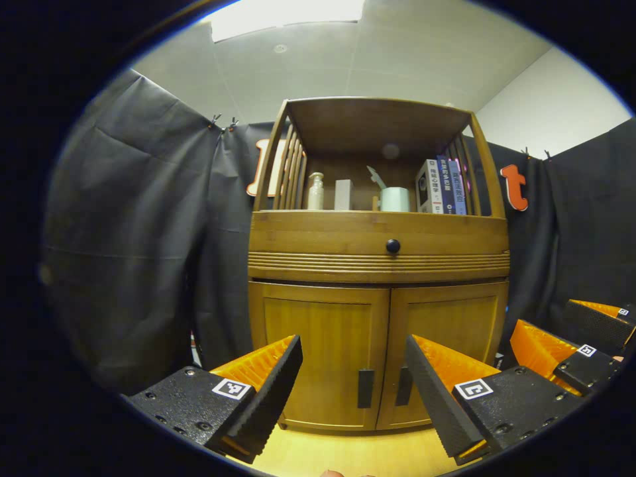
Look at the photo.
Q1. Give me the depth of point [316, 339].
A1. Close to 36.0 centimeters.

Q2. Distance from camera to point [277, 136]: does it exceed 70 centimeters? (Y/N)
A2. N.

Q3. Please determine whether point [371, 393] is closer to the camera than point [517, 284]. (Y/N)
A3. Y.

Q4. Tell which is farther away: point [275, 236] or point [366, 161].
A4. I'd go with point [366, 161].

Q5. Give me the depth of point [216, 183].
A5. Estimated at 83.8 centimeters.

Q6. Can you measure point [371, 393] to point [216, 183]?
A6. Around 99.2 centimeters, point to point.

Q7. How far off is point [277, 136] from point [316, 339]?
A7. The distance is about 55.4 centimeters.

